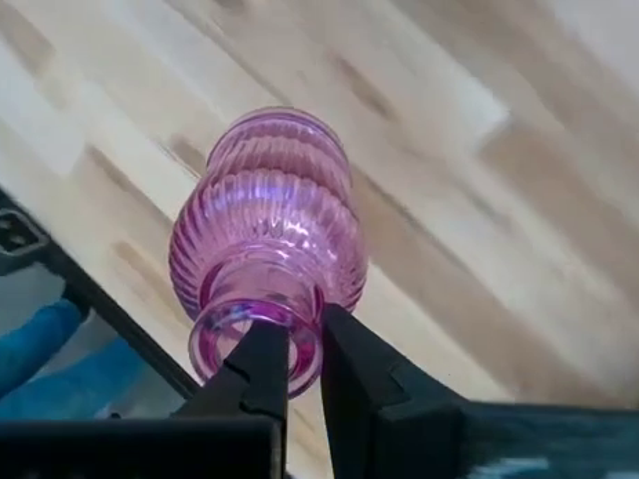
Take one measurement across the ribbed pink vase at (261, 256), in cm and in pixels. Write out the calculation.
Actual size ≈ 5.8 cm
Edges: (170, 274), (361, 237)
Size in pixels = √((361 − 170)² + (274 − 237)²) = 195 px
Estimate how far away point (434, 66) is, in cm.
28.9
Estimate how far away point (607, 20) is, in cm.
25.9
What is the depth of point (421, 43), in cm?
28.8
